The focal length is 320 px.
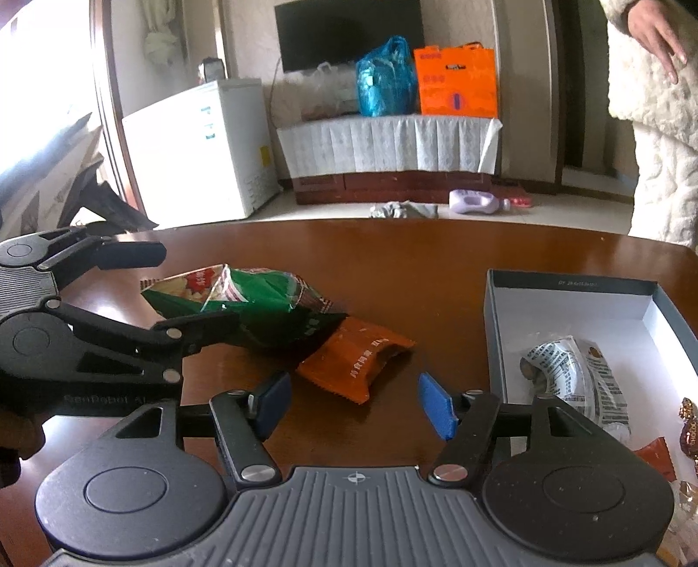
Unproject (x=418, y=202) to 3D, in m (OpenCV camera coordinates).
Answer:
(0.350, -0.519, 1.766)

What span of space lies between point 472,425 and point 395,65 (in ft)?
5.935

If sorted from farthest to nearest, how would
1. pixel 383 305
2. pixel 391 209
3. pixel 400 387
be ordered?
pixel 391 209 → pixel 383 305 → pixel 400 387

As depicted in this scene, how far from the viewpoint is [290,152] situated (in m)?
1.741

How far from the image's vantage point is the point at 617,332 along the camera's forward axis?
207 mm

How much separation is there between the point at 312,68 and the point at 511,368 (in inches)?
84.87

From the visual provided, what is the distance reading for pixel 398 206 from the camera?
1.440m

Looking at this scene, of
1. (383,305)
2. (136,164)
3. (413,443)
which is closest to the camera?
(413,443)

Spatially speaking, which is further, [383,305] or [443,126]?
[443,126]

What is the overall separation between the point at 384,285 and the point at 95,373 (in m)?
0.257

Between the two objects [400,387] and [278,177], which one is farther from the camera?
[278,177]

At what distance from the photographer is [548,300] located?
0.740 feet

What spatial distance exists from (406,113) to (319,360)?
67.66 inches

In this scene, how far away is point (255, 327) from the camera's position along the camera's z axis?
20.4 cm

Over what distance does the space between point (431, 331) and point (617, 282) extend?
168mm

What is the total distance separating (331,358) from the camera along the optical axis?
21.5cm

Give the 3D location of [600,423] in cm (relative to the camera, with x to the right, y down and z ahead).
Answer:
(13.1, 7.0, 12.6)

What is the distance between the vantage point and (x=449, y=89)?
1.354 metres

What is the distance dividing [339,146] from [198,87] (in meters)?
0.882

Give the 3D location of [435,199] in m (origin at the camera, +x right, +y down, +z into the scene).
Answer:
(0.442, -0.527, 1.734)

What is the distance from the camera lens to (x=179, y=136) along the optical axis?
153.3 centimetres

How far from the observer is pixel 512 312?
0.761ft
